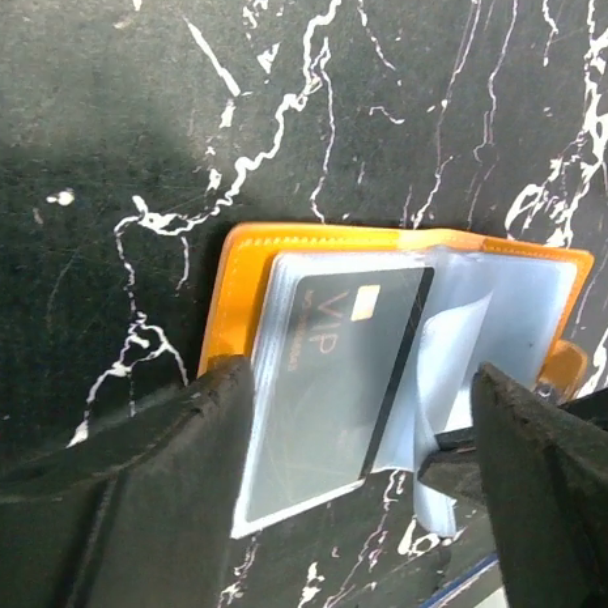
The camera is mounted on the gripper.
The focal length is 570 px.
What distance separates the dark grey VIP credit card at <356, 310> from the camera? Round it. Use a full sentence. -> The camera's distance to the dark grey VIP credit card comes out to 17 centimetres.
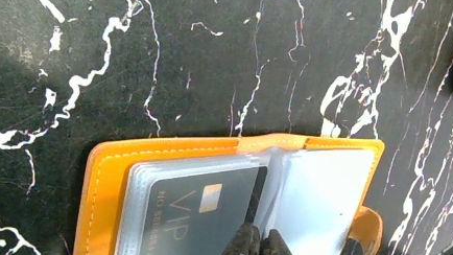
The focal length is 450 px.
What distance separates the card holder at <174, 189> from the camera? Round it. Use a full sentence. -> The camera's distance to the card holder at <174, 189> comes out to 15 centimetres.
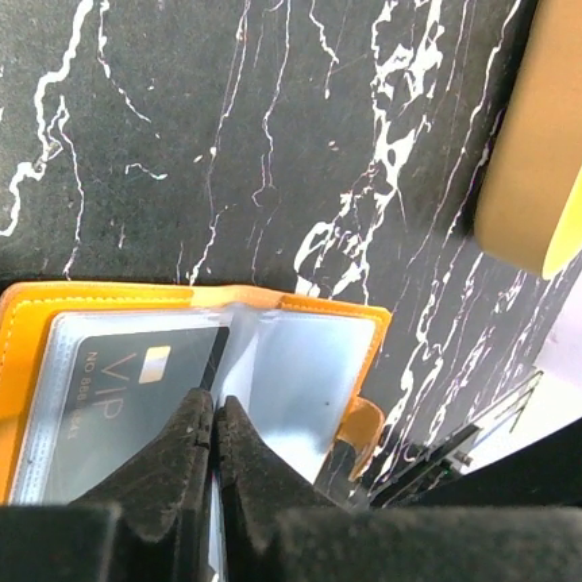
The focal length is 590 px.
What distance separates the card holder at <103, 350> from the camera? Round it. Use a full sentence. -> The camera's distance to the card holder at <103, 350> comes out to 15 centimetres.
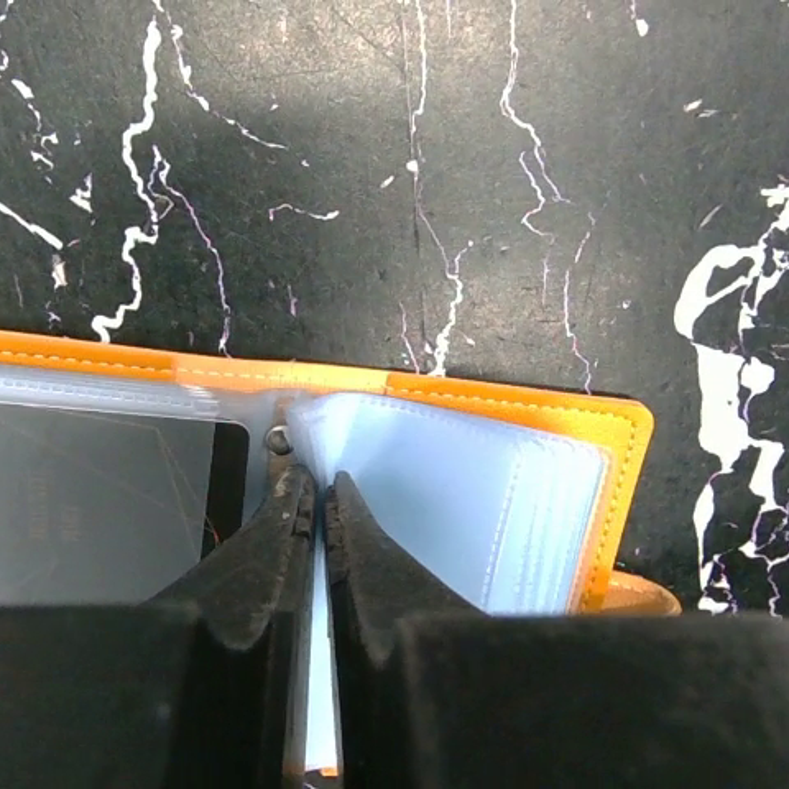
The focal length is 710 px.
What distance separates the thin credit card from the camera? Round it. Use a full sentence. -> The camera's distance to the thin credit card comes out to 15 centimetres.
